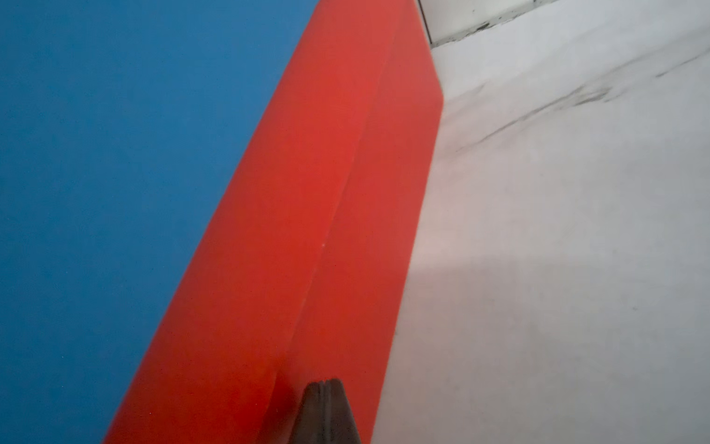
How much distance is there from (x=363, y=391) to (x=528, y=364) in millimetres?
66

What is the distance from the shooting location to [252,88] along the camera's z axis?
0.072 metres

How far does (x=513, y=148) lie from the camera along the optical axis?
183 mm

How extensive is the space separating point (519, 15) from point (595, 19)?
5.2 centimetres

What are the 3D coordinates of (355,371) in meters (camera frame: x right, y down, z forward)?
(0.000, 0.056, 0.126)

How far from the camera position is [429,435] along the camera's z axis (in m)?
0.131

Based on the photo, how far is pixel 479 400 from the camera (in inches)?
5.13

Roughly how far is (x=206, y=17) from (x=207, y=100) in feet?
0.053

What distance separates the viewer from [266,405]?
0.084 metres

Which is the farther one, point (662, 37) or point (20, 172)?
point (662, 37)

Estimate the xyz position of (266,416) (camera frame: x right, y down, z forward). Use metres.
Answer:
(-0.024, 0.049, 0.084)

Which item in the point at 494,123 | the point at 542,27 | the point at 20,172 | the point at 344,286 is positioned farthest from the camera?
the point at 542,27

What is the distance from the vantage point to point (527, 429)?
0.120m

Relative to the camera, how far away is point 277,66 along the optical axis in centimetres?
7.9

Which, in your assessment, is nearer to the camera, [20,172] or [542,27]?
[20,172]

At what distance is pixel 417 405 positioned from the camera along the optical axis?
13.9cm

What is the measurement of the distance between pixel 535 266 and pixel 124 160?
0.155 meters

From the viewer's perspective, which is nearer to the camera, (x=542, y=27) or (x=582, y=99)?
(x=582, y=99)

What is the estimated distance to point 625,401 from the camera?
114 mm

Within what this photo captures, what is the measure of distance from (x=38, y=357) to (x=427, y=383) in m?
0.135

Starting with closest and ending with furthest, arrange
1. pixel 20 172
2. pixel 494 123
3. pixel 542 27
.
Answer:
pixel 20 172 < pixel 494 123 < pixel 542 27

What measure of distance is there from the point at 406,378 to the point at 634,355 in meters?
0.082

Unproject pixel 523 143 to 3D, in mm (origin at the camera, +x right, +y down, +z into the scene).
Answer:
(92, -40, 181)
